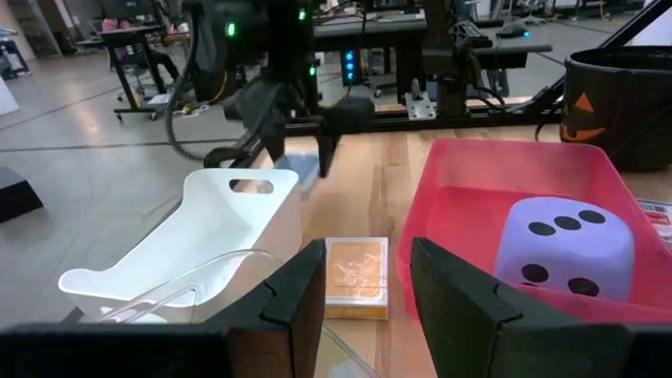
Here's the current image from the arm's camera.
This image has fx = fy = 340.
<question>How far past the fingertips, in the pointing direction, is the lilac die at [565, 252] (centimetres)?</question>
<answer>10.4 cm.</answer>
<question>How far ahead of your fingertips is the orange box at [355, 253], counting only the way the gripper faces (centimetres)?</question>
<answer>20.3 cm.</answer>
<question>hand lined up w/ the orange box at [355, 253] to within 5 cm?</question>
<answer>No.</answer>
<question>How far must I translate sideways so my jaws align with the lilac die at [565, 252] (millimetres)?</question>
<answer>142 mm to the right.</answer>
